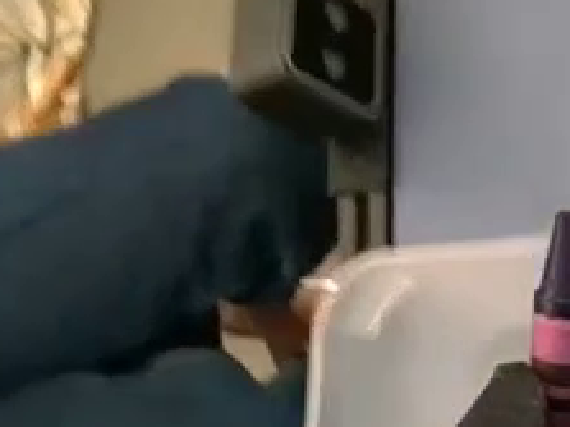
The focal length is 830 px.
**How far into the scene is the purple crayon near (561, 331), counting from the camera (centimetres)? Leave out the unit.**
9.6

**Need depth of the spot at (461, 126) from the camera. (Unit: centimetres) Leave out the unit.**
28.3

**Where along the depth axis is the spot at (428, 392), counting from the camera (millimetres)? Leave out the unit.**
252

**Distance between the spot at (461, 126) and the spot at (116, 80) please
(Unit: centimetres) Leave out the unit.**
253.8

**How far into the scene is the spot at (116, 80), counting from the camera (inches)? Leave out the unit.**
107.7

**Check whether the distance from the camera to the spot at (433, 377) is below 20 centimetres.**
no

